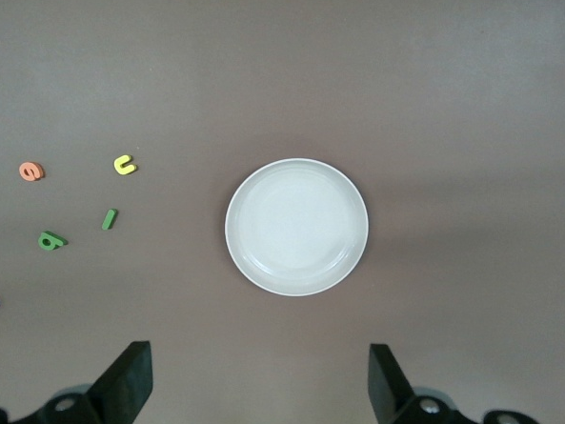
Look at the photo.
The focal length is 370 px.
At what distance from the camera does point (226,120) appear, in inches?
19.6 inches.
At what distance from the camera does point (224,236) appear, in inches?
21.1 inches.
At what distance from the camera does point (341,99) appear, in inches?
19.4 inches.
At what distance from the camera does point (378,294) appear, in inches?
22.0 inches.
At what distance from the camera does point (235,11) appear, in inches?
18.3 inches.
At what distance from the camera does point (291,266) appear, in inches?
21.4 inches.
